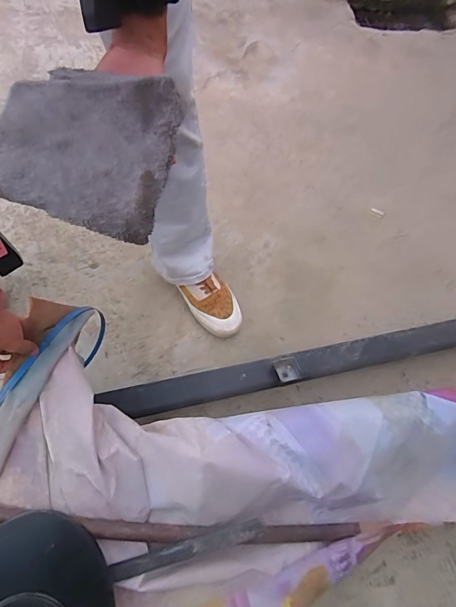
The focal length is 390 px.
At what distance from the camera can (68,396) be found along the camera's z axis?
0.52 metres

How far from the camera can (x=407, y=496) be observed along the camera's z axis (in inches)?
26.89

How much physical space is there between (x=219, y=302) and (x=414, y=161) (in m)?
0.85

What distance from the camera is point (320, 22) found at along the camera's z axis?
1.77 meters

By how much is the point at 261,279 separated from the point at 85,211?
642 mm

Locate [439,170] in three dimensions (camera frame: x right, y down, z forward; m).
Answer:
(0.636, -0.416, 1.275)

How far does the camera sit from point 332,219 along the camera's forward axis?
1.07 metres

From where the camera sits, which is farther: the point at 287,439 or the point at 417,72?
the point at 417,72

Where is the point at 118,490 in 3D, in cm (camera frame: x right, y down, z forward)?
(-15.2, 25.1, 52.0)

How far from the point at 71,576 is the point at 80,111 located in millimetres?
568

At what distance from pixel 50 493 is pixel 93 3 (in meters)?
0.59

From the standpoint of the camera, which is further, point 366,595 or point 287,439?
point 366,595

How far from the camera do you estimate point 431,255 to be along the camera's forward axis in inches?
41.89

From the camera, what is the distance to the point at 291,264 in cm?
99.8

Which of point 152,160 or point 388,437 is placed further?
point 388,437

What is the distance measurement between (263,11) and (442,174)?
3.610ft

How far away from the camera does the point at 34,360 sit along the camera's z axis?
0.53 meters

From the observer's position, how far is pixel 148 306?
2.873ft

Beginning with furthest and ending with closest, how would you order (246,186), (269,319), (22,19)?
(22,19) → (246,186) → (269,319)

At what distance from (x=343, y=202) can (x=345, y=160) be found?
0.672ft

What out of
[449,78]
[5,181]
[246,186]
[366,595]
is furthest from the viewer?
[449,78]

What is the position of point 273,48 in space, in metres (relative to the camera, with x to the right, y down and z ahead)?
(0.166, -1.007, 1.520)

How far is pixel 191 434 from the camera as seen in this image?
1.834ft
